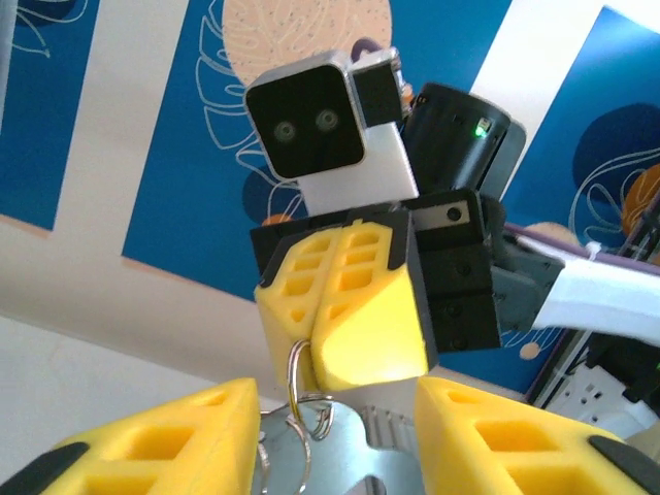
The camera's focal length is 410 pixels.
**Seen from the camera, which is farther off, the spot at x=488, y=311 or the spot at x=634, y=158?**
the spot at x=634, y=158

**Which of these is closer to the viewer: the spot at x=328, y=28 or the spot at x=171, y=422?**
the spot at x=171, y=422

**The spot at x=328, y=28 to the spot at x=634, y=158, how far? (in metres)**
0.517m

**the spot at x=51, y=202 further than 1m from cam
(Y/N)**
N

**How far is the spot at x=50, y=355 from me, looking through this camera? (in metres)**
0.581m

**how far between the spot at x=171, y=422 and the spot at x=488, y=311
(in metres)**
0.130m

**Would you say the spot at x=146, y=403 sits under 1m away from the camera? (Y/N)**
Y

